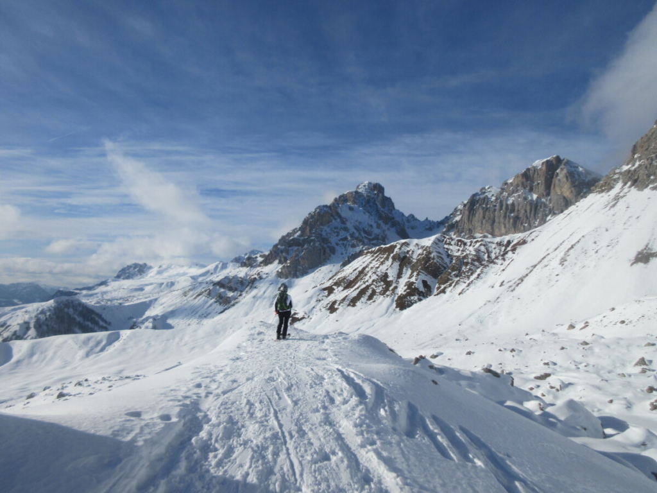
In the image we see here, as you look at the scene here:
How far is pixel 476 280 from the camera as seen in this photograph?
180 feet

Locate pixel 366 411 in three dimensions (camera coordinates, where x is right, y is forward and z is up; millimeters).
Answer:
(760, 6051, -3347)

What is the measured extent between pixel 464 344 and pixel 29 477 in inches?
1197

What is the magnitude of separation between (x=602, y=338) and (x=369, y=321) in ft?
148

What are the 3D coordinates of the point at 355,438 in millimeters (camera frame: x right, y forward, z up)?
(466, 5227, -3351)

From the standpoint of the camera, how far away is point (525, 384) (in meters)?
12.6

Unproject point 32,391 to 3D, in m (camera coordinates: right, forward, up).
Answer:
(-24.98, 25.20, -12.26)

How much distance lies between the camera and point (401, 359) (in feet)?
42.6

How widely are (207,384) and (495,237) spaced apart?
78.9 meters

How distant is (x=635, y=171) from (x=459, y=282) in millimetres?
33242

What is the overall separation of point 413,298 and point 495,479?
60970 mm

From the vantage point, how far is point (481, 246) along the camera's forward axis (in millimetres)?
68438

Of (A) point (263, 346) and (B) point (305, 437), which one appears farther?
(A) point (263, 346)

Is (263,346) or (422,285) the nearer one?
(263,346)

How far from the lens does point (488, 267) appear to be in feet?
194

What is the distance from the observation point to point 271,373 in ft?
28.2

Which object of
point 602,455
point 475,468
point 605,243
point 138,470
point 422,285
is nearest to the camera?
point 138,470

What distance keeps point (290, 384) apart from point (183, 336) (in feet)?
112

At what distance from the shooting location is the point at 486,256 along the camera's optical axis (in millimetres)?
64375

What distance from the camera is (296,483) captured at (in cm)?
418

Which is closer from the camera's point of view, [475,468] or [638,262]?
[475,468]

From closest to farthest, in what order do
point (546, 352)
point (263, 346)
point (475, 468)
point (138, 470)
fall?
1. point (138, 470)
2. point (475, 468)
3. point (263, 346)
4. point (546, 352)

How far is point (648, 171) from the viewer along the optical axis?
153ft
